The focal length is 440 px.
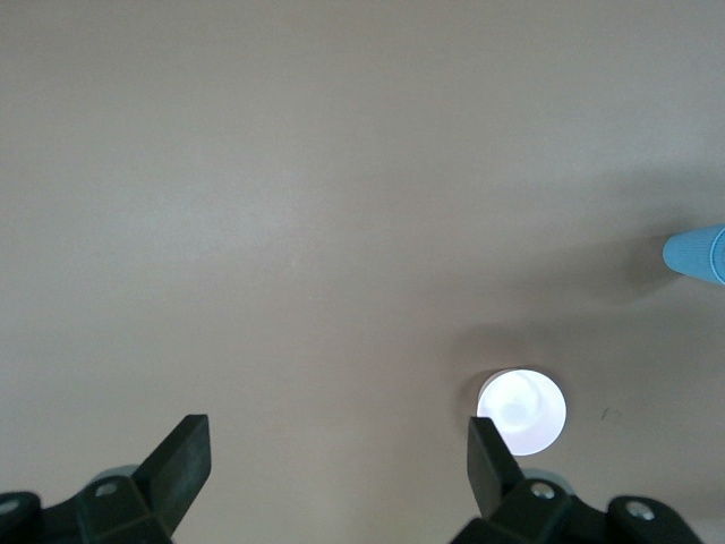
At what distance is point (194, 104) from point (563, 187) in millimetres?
521

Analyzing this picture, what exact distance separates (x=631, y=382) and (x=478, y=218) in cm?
32.1

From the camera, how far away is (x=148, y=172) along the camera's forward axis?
0.613m

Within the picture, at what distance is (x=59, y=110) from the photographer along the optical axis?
23.97 inches

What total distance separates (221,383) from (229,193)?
27.3 centimetres

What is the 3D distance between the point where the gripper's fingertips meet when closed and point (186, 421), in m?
0.055

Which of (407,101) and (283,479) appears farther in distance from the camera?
(283,479)

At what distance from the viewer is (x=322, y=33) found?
1.937ft

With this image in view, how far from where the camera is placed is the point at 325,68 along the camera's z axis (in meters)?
0.594

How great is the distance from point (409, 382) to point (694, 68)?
22.52 inches

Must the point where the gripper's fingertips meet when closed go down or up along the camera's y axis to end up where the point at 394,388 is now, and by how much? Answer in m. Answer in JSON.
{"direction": "down", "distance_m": 0.097}

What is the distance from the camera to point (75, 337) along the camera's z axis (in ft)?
2.087

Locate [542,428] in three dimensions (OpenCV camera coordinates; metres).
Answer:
(0.246, 0.213, 0.610)

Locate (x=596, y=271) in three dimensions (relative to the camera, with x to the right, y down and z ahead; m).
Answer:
(0.321, -0.008, 0.608)

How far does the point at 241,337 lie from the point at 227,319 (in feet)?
0.109

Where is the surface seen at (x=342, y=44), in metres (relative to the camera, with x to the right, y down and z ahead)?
(-0.032, -0.314, 0.591)

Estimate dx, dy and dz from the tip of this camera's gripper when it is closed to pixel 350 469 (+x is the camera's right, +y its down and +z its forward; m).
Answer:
(-0.012, 0.220, 0.477)

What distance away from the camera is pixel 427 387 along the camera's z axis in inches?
24.73

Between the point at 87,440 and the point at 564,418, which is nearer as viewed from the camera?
the point at 564,418

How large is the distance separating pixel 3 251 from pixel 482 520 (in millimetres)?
773

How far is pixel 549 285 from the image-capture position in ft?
2.005

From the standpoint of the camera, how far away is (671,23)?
0.577m

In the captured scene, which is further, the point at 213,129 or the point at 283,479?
the point at 283,479

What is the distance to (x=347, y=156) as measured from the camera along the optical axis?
1.980 feet

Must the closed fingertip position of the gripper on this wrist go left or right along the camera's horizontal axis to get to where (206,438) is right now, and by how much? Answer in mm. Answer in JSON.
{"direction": "left", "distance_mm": 44}
